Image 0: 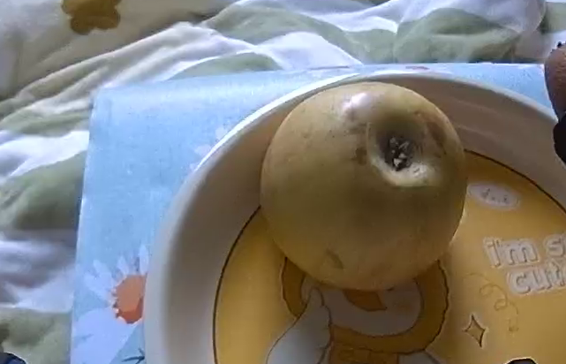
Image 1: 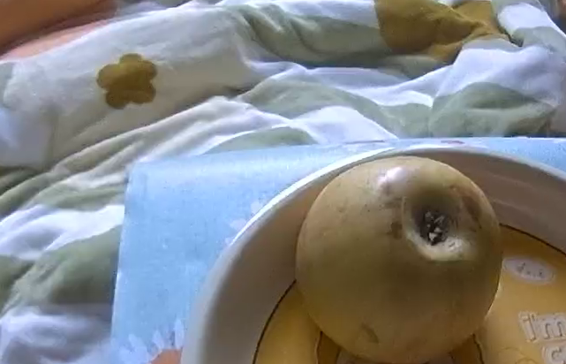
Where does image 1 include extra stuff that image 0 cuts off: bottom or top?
top
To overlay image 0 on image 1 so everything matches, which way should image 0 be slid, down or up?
down
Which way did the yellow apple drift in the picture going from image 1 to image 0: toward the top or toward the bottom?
toward the top
